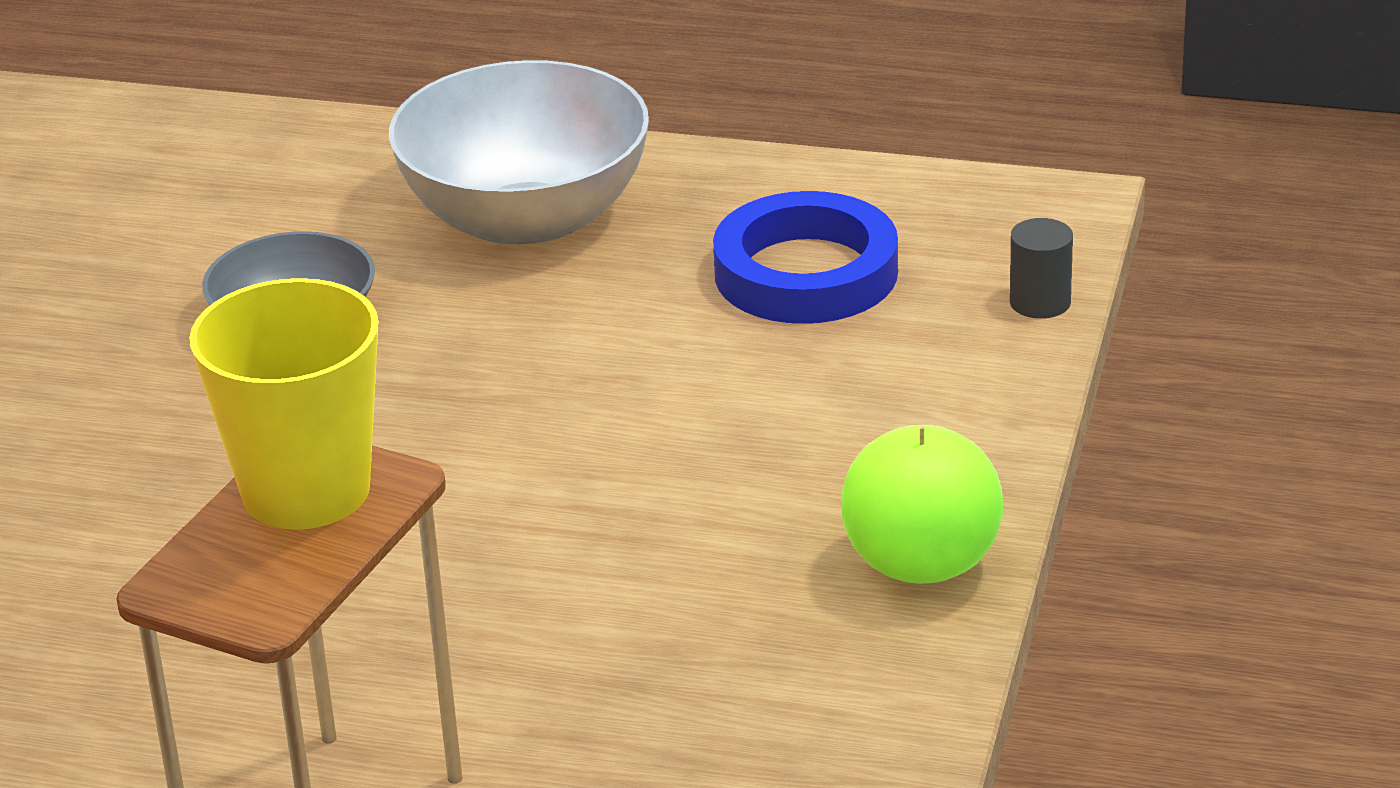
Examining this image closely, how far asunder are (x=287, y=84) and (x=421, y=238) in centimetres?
168.4

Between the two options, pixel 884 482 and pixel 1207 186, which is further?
pixel 1207 186

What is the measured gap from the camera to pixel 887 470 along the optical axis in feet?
5.394

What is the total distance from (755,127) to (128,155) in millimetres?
1490

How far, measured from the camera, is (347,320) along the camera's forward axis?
144.4 centimetres

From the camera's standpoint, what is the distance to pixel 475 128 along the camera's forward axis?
2.031m

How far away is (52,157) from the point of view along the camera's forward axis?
2.083m

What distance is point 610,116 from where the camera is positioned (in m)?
2.014

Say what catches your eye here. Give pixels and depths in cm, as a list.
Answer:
- bowl (520, 147): 203.7 cm

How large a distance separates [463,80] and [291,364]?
0.589 meters

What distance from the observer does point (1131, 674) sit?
8.931ft

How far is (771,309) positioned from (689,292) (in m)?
0.060

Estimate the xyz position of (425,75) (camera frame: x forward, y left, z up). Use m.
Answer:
(3.626, 0.309, 0.359)

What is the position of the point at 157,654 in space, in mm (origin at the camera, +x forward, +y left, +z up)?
(1429, 241, -116)

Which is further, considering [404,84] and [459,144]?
[404,84]

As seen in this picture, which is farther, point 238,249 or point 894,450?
point 238,249

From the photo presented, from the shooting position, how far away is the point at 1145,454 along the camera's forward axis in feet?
9.775

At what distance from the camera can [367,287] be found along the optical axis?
188.6 centimetres
